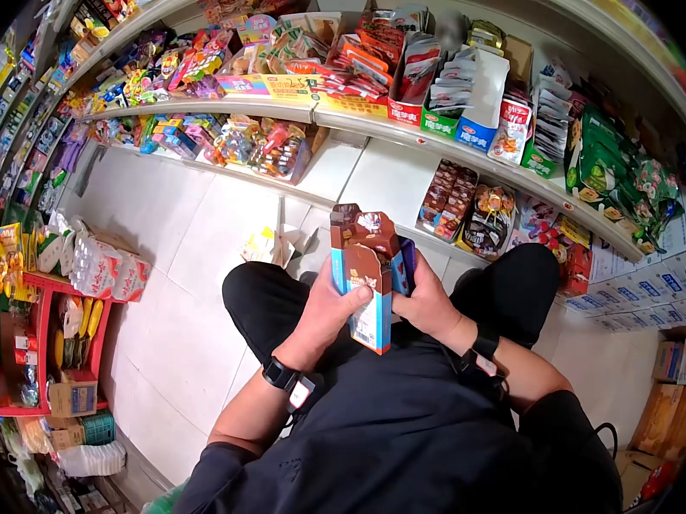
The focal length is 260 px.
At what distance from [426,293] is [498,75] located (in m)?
0.471

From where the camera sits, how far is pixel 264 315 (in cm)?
49.9

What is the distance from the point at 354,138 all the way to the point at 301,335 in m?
0.783

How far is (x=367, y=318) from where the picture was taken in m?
0.342

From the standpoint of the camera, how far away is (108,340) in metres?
1.066

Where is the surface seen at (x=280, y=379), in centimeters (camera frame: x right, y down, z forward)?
(-8.6, 17.0, 33.1)

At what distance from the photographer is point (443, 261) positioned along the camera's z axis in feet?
3.080

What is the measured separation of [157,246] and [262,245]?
726 mm

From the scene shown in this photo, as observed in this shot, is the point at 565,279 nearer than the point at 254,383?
No

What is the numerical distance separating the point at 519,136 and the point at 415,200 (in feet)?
1.458

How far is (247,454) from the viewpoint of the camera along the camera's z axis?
0.249 metres

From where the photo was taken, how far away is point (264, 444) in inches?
11.46

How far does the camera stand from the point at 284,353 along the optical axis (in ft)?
1.128

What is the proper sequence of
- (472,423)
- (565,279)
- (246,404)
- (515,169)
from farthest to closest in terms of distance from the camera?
(565,279)
(515,169)
(246,404)
(472,423)

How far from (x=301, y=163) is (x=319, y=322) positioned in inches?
28.23

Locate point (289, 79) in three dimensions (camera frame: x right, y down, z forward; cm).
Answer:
(-11.4, -38.8, 47.0)

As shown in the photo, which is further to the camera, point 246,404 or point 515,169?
point 515,169

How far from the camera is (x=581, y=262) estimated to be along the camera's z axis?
1.933 ft

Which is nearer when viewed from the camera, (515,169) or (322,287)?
(322,287)

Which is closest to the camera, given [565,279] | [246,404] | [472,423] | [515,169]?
[472,423]

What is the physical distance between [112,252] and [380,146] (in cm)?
127.8

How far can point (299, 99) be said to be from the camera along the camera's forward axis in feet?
1.713

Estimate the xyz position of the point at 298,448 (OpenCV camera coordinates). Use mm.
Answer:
(-44, 193, 212)
